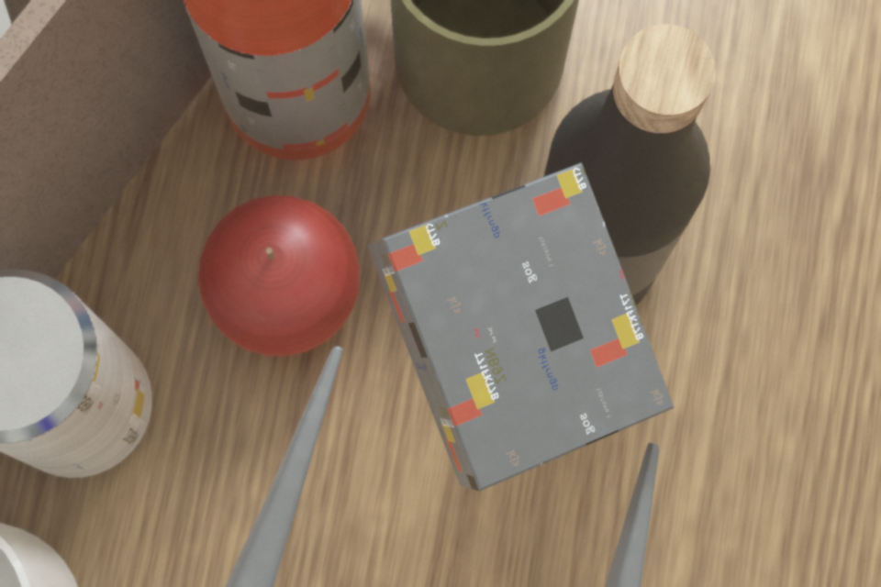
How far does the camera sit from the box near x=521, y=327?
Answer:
Roughly 0.462 m.
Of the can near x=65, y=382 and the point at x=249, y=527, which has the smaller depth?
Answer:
The can near x=65, y=382 is the nearer one.
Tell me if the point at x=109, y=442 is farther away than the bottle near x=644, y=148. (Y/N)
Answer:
Y
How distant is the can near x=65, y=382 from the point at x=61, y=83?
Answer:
0.115 m
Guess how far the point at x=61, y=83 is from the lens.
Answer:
0.576 m from the camera.
